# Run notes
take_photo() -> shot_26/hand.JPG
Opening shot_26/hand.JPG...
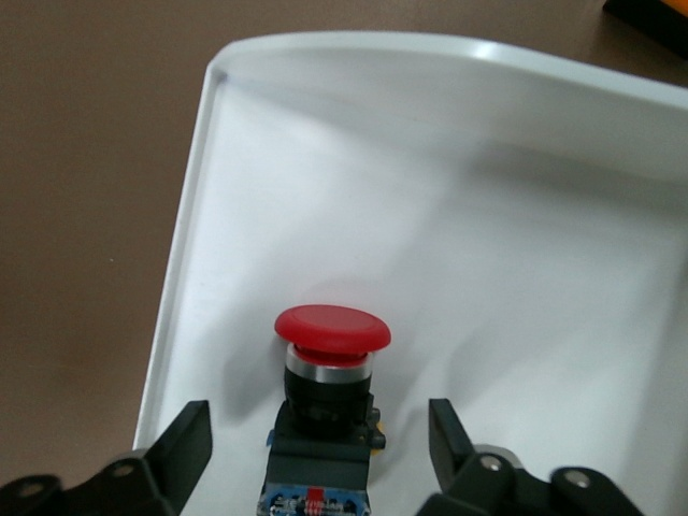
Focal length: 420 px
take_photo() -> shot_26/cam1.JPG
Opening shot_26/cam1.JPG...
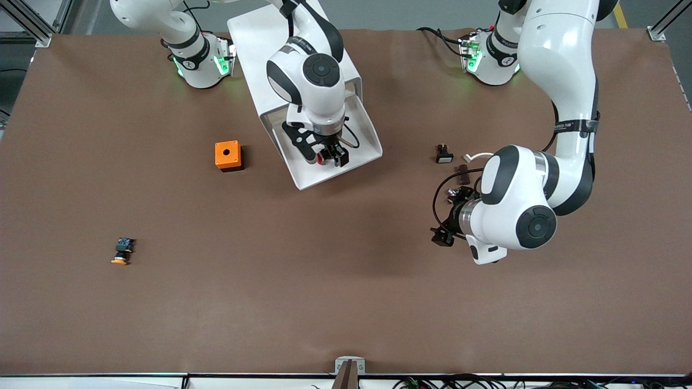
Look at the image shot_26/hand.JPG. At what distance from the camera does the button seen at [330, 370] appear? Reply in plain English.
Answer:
The button seen at [330, 370] sits about 13.3 cm away.
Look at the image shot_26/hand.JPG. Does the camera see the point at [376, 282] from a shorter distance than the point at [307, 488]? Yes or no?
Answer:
No.
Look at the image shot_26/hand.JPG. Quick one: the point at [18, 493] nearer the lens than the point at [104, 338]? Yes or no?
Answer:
Yes.
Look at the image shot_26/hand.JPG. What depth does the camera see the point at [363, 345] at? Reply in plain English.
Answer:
Around 13.5 cm.
